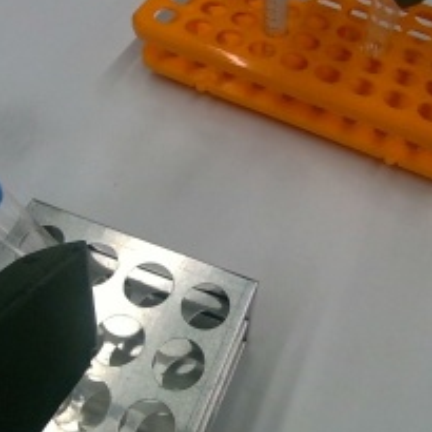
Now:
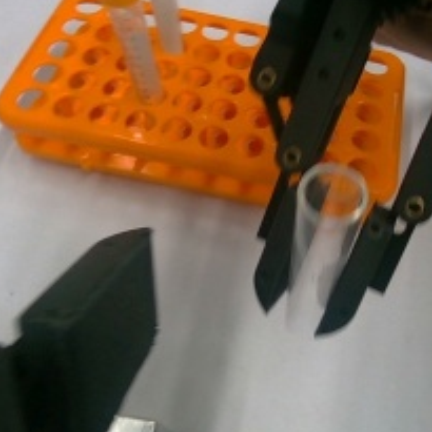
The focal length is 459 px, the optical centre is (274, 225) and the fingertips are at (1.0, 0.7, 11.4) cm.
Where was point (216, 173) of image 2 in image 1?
[323, 107]
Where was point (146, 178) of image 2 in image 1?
[253, 106]
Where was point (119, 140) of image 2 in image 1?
[241, 62]
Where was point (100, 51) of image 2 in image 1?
out of view
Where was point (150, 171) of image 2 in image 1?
[259, 100]
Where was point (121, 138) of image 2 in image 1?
[243, 61]
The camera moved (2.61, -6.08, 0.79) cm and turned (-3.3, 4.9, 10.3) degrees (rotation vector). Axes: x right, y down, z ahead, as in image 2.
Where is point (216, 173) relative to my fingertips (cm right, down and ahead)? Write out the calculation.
Same point in image 1: (323, 107)
Lens distortion: small
Without the rotation = (323, 107) rotated by (3.3, -4.9, -10.3) degrees = (260, 75)
Shift in y = 75 − 173 = -98 px
Pixels from centre = 75 − 225 = -150 px
Depth = (focal length × move down − pixels from centre × move ahead) / shift = (459 × (-6.08) − (-150) × 0.79) / (-98) = (-2790.72 − (-118.5)) / (-98) = -2672.22 / (-98) = 27.3 cm
Right of the camera = (x − centre x) × depth / focal length = (216 − 274) × 27.3 / 459 = -3.4 cm
Down from the camera = (y − centre y) × depth / focal length = (173 − 225) × 27.3 / 459 = -3.1 cm
Offset = (right, down, depth) − fingertips = (-3.4, -3.1, 27.3) − (1.0, 0.7, 11.4) = (-4.4, -3.8, 15.9) cm
Between the fingers? no
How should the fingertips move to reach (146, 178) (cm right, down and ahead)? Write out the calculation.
Same point in image 1: (253, 106)
Lens distortion: small
Without the rotation = (253, 106) rotated by (3.3, -4.9, -10.3) degrees = (189, 86)
Shift in y = 86 − 178 = -92 px
Pixels from centre = 86 − 225 = -139 px
Depth = (focal length × move down − pixels from centre × move ahead) / shift = (459 × (-6.08) − (-139) × 0.79) / (-92) = (-2790.72 − (-109.81)) / (-92) = -2680.91 / (-92) = 29.1 cm
Right of the camera = (x − centre x) × depth / focal length = (146 − 274) × 29.1 / 459 = -8.1 cm
Down from the camera = (y − centre y) × depth / focal length = (178 − 225) × 29.1 / 459 = -3.0 cm
Offset = (right, down, depth) − fingertips = (-8.1, -3.0, 29.1) − (1.0, 0.7, 11.4) = (-9.1, -3.7, 17.7) cm
Between the fingers? no
